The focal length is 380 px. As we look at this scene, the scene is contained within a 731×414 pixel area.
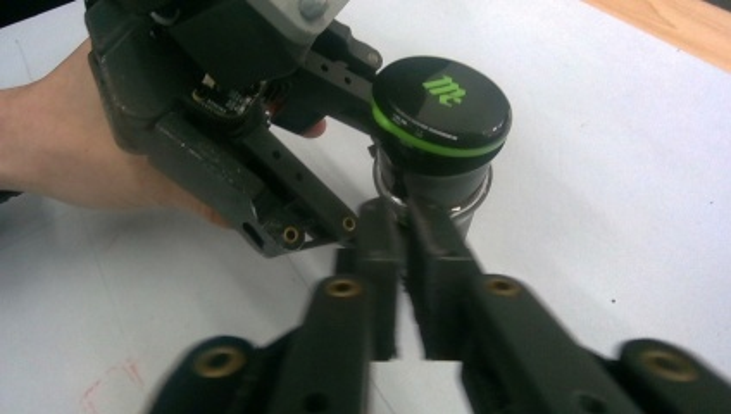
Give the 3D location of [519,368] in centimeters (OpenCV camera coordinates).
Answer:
(2.1, 2.2, 5.1)

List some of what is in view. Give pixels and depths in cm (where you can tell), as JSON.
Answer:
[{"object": "small glass jar", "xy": [437, 185]}, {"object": "black cap", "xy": [442, 102], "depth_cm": 10.4}]

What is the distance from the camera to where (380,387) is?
6.67 inches

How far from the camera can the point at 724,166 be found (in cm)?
21.2

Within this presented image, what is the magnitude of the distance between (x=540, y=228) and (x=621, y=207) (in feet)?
0.16

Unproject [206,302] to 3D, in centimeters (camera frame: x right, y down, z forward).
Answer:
(-8.3, 5.0, 19.6)

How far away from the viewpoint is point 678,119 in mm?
231

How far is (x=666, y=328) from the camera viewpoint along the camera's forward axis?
17.2 cm

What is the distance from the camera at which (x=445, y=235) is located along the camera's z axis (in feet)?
0.28

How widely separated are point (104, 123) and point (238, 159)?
57mm

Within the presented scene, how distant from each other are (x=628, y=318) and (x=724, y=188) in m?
0.10

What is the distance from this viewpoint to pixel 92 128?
13.2 centimetres

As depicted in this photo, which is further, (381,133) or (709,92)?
(709,92)

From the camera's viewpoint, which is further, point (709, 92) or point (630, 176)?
point (709, 92)

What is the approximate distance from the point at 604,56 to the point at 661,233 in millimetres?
139

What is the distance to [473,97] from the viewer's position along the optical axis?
0.348ft

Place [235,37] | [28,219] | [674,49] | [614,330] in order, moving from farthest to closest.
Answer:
[674,49], [28,219], [614,330], [235,37]

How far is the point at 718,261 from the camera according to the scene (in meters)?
0.19
